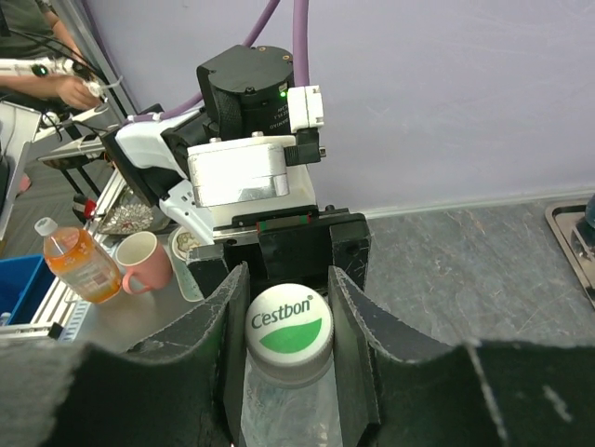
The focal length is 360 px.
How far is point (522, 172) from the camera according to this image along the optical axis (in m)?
0.763

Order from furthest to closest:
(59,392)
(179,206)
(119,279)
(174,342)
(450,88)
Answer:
(119,279) → (450,88) → (179,206) → (174,342) → (59,392)

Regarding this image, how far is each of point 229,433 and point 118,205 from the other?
969 millimetres

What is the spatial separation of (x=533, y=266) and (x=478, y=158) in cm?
24.0

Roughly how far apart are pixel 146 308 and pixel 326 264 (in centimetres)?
60.6

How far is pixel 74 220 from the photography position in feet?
7.381

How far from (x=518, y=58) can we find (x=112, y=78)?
679mm

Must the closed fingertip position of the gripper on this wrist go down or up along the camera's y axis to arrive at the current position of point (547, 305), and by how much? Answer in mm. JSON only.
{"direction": "down", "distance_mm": 111}

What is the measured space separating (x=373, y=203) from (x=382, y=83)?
29.0 cm

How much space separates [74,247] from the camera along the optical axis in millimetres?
660

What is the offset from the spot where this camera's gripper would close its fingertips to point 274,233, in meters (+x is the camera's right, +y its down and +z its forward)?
(-0.010, -0.016, 0.051)

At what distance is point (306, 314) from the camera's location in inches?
4.82

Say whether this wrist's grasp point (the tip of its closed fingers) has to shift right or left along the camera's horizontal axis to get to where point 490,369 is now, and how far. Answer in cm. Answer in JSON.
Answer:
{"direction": "right", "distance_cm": 2.1}

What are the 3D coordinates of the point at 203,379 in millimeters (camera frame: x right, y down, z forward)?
(-17, 28, 66)

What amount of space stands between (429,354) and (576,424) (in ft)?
0.117

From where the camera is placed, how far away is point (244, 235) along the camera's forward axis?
0.208 metres

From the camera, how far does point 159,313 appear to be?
70.8 cm

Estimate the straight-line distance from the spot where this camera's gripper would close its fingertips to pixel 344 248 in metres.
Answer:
0.055

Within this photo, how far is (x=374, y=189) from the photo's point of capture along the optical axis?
812 mm

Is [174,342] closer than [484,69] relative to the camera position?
Yes

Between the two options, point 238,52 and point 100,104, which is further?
point 100,104

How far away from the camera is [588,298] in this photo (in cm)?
57.6

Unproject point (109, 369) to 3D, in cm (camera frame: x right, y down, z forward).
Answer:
(-2.1, 1.6, 4.0)

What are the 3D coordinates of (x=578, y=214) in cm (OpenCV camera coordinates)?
(53.9, -1.8, 68.4)

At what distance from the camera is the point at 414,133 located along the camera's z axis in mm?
703

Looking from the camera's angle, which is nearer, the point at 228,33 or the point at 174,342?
the point at 174,342

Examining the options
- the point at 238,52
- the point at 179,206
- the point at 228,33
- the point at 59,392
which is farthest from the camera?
the point at 228,33
